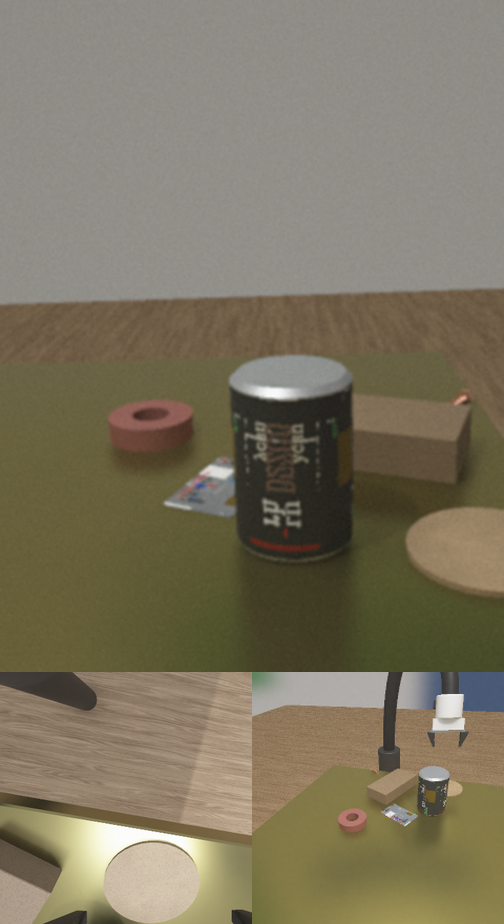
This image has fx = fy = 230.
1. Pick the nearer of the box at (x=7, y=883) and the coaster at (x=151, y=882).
The box.
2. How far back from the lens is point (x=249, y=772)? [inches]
Around 39.5 inches.
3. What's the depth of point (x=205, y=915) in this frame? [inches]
Around 9.5 inches.
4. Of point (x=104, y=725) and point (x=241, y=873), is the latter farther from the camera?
No.
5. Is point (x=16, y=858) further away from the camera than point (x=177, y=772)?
No.
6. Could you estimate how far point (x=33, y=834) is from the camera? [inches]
Around 8.6 inches.
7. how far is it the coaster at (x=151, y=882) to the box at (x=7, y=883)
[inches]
Around 5.1 inches.
